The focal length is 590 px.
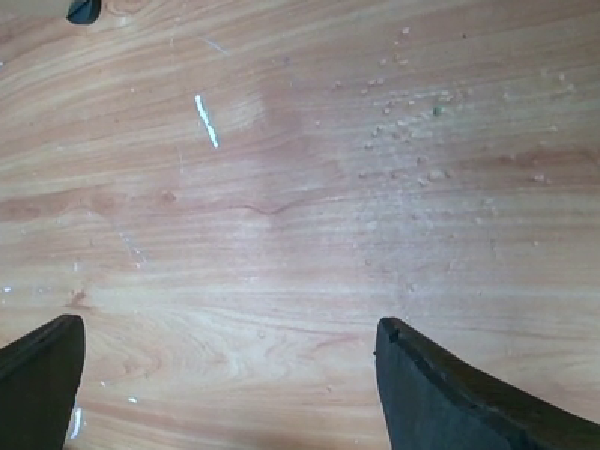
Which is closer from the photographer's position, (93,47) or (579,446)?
(579,446)

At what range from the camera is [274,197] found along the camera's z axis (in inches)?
10.58

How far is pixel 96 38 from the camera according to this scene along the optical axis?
0.974 ft

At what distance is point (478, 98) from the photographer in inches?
8.54

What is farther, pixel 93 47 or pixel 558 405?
pixel 93 47

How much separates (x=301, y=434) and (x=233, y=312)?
0.235 feet

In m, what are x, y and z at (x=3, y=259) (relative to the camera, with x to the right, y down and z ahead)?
(-0.204, 0.024, 0.387)

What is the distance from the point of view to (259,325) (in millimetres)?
292

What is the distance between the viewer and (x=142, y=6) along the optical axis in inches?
10.96

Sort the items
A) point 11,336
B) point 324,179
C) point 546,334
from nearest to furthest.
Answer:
point 546,334, point 324,179, point 11,336

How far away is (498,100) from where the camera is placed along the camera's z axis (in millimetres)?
214

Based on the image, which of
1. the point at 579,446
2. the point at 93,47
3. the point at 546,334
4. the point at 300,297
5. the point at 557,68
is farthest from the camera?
the point at 93,47

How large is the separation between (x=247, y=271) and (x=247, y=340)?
0.038m

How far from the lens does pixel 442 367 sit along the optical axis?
0.109 m

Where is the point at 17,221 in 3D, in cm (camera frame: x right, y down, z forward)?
(-18.5, -0.2, 36.9)

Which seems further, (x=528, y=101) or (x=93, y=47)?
(x=93, y=47)

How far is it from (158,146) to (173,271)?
6.7 cm

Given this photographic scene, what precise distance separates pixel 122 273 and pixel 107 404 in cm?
10.1

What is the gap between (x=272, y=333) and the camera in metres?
0.288

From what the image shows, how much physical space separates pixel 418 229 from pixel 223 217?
9.7 centimetres

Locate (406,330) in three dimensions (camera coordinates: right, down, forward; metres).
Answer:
(0.024, 0.024, 0.135)

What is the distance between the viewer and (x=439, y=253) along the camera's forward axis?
0.781 ft
